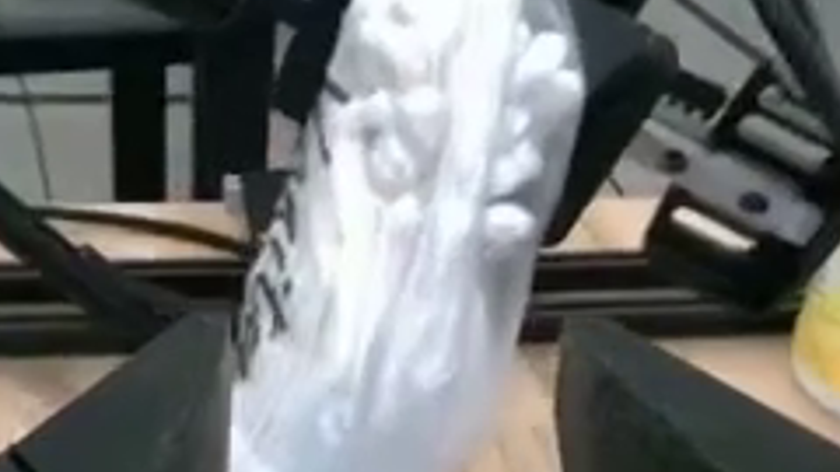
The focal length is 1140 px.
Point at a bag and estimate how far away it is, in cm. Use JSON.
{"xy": [383, 302], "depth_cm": 13.7}
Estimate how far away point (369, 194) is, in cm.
14.2
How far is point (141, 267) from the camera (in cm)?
70.0
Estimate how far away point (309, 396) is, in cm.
14.1
